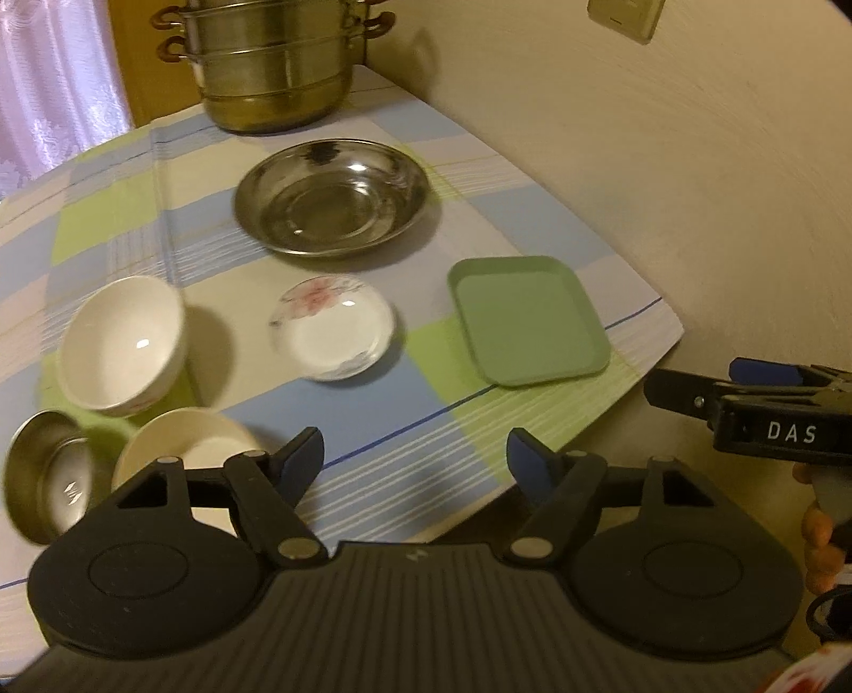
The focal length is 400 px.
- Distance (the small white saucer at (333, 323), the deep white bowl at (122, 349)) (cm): 19.2
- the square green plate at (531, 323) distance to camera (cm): 35.9
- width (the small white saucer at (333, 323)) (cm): 9.1
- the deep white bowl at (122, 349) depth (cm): 27.2
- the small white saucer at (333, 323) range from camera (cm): 33.7
